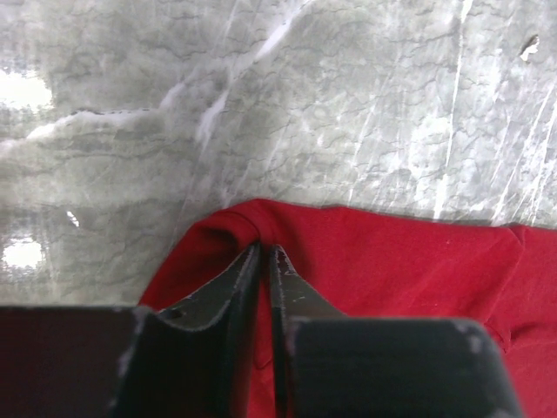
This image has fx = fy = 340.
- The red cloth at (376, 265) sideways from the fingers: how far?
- Right: 6.0 centimetres.
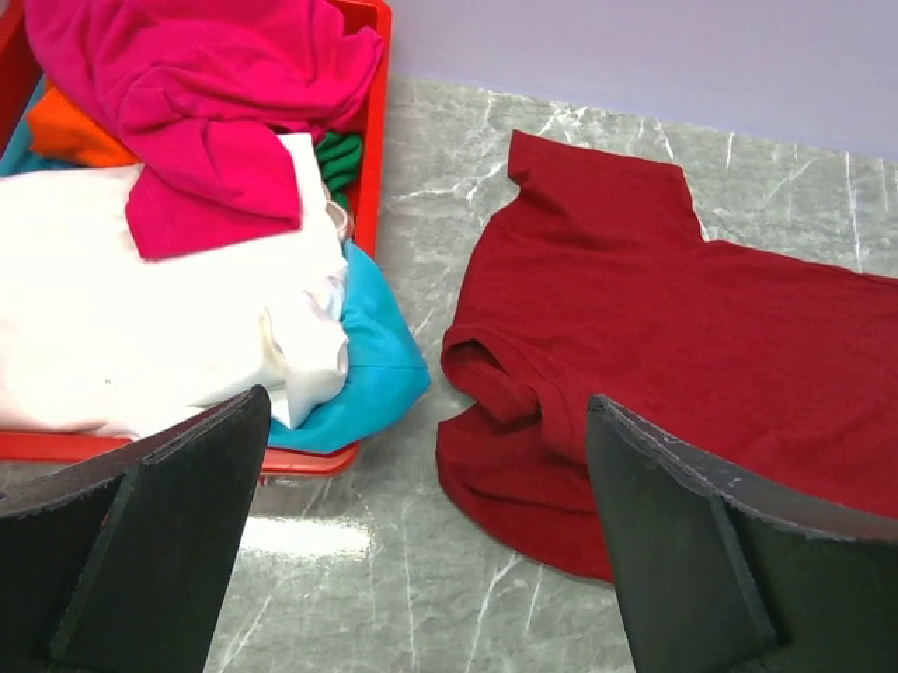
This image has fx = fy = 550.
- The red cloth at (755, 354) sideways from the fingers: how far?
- Right: 27.2 centimetres.
